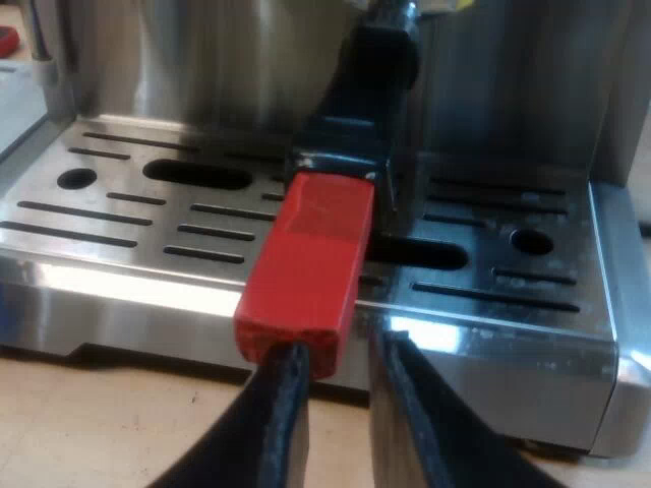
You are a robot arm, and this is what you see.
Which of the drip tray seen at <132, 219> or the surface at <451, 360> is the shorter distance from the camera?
The surface at <451, 360> sits closer.

